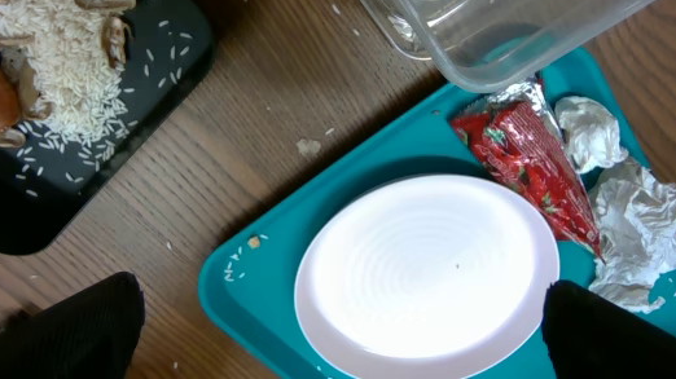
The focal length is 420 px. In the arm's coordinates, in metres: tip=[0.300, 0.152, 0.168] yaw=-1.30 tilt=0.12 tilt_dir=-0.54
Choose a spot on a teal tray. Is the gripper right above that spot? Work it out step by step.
Teal tray: pixel (413, 148)
Where the gripper would land: (318, 97)
Gap right in the picture: about 0.060 m
Gap up in the picture: about -0.033 m
Picture right, in the arm's axes = (cos(yaw), sin(yaw)) = (cos(-1.30), sin(-1.30)) = (0.267, -0.964)
Picture up, in the arm's axes = (-sin(yaw), cos(yaw)) = (0.964, 0.267)
Move = gap right * picture right + gap up * picture up = 0.060 * (0.267, -0.964) + (-0.033) * (0.964, 0.267) = (-0.016, -0.067) m
Goal = tip + move = (0.300, 0.152) + (-0.016, -0.067) = (0.284, 0.085) m
Distance to move = sqrt((-0.016)^2 + (-0.067)^2) = 0.069 m
Lined up (within 0.02 m)? 0.069 >= 0.02, so no
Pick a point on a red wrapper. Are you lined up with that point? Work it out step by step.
Red wrapper: pixel (508, 139)
Where the gripper would land: (318, 97)
Gap right in the picture: about 0.109 m
Gap up in the picture: about -0.018 m
Picture right, in the arm's axes = (cos(yaw), sin(yaw)) = (cos(-1.30), sin(-1.30)) = (0.267, -0.964)
Picture up, in the arm's axes = (-sin(yaw), cos(yaw)) = (0.964, 0.267)
Move = gap right * picture right + gap up * picture up = 0.109 * (0.267, -0.964) + (-0.018) * (0.964, 0.267) = (0.012, -0.110) m
Goal = tip + move = (0.300, 0.152) + (0.012, -0.110) = (0.312, 0.042) m
Distance to move = sqrt(0.012^2 + (-0.110)^2) = 0.111 m
Lined up (within 0.02 m)? 0.111 >= 0.02, so no
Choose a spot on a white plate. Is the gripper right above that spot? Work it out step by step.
White plate: pixel (428, 273)
Where the gripper would land: (318, 97)
Gap right in the picture: about 0.077 m
Gap up in the picture: about -0.131 m
Picture right, in the arm's axes = (cos(yaw), sin(yaw)) = (cos(-1.30), sin(-1.30)) = (0.267, -0.964)
Picture up, in the arm's axes = (-sin(yaw), cos(yaw)) = (0.964, 0.267)
Move = gap right * picture right + gap up * picture up = 0.077 * (0.267, -0.964) + (-0.131) * (0.964, 0.267) = (-0.106, -0.109) m
Goal = tip + move = (0.300, 0.152) + (-0.106, -0.109) = (0.194, 0.043) m
Distance to move = sqrt((-0.106)^2 + (-0.109)^2) = 0.152 m
Lined up (within 0.02 m)? 0.152 >= 0.02, so no
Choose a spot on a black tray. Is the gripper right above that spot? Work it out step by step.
Black tray: pixel (13, 221)
Where the gripper would land: (318, 97)
Gap right in the picture: about -0.188 m
Gap up in the picture: about -0.071 m
Picture right, in the arm's axes = (cos(yaw), sin(yaw)) = (cos(-1.30), sin(-1.30)) = (0.267, -0.964)
Picture up, in the arm's axes = (-sin(yaw), cos(yaw)) = (0.964, 0.267)
Move = gap right * picture right + gap up * picture up = -0.188 * (0.267, -0.964) + (-0.071) * (0.964, 0.267) = (-0.119, 0.162) m
Goal = tip + move = (0.300, 0.152) + (-0.119, 0.162) = (0.181, 0.314) m
Distance to move = sqrt((-0.119)^2 + 0.162^2) = 0.201 m
Lined up (within 0.02 m)? 0.201 >= 0.02, so no
